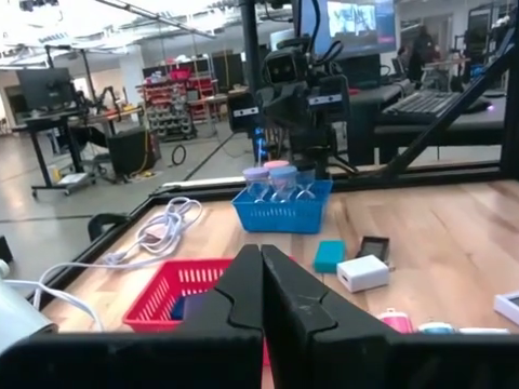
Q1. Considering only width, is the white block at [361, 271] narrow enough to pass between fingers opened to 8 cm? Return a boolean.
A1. true

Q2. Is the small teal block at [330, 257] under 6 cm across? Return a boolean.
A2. true

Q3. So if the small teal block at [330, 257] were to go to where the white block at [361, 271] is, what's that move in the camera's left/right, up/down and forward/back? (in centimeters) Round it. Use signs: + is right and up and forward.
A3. [2, -1, -6]

